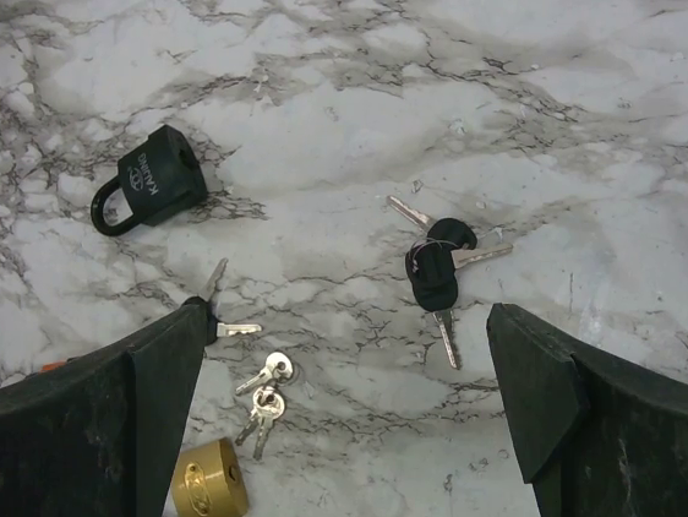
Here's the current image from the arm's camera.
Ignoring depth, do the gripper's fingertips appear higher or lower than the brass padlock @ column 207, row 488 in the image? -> Higher
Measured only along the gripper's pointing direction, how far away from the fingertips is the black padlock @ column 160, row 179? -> About 16.3 cm
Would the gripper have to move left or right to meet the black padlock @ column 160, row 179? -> Left
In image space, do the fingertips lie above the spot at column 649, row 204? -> No
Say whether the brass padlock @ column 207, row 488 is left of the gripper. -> Yes
